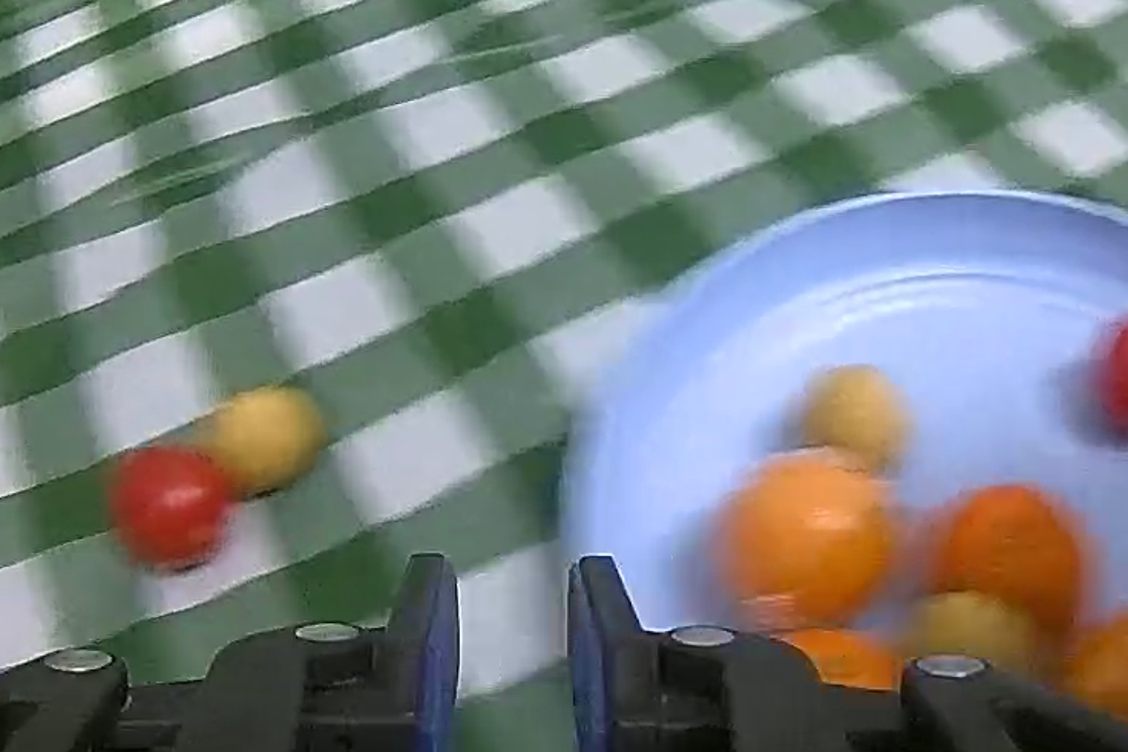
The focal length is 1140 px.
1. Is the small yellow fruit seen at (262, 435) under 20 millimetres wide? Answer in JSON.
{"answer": false}
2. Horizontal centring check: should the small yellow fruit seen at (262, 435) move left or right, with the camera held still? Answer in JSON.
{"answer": "right"}
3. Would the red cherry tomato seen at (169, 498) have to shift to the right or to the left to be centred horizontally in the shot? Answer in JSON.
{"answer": "right"}
